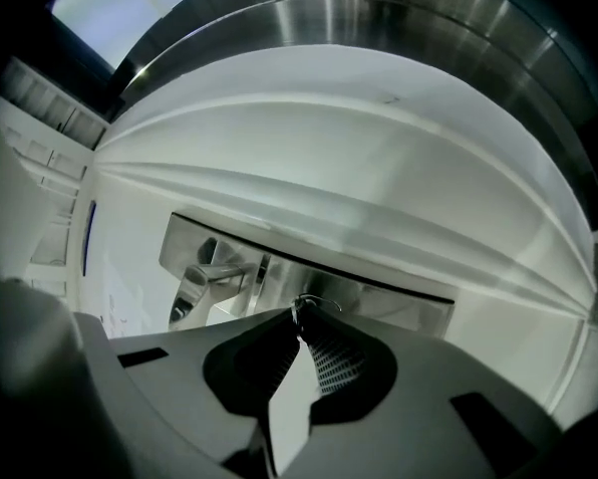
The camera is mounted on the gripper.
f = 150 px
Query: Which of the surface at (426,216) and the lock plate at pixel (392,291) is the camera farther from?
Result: the lock plate at pixel (392,291)
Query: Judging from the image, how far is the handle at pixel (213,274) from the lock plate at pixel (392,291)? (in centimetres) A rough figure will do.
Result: 13 cm
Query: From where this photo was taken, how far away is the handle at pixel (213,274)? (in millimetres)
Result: 89 mm
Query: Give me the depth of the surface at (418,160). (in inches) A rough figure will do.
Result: 3 in
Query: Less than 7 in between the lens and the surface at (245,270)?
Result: yes
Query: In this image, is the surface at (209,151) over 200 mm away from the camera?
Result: no
